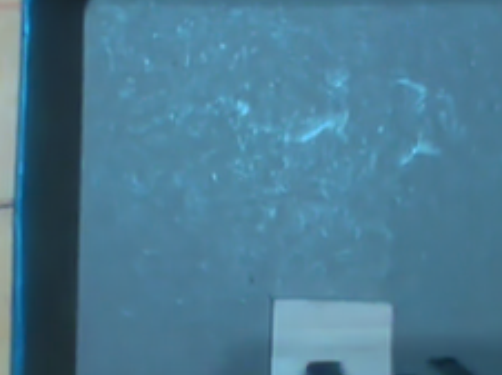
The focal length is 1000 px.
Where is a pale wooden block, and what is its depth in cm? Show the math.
Location: (325, 329)
Endpoints: (272, 358), (392, 358)
Apparent size = 392 − 272 = 120 px
True size ≈ 3.0 cm
Depth = focal length × true size ÷ apparent size = 1000 × 3.0 ÷ 120 = 25.0 cm
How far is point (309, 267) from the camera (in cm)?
28.2
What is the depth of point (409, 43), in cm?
28.8
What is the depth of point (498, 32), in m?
0.288
